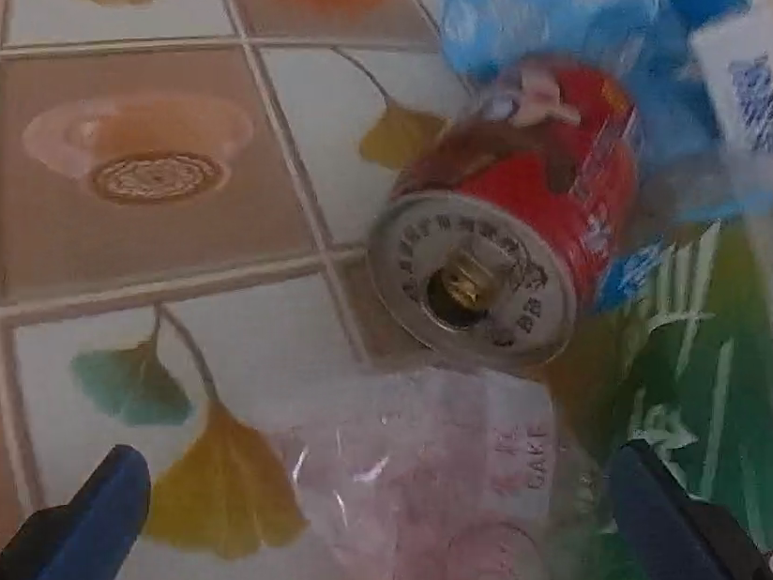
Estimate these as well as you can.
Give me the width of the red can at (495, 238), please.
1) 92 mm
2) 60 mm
2)
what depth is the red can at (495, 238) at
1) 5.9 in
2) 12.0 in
1)
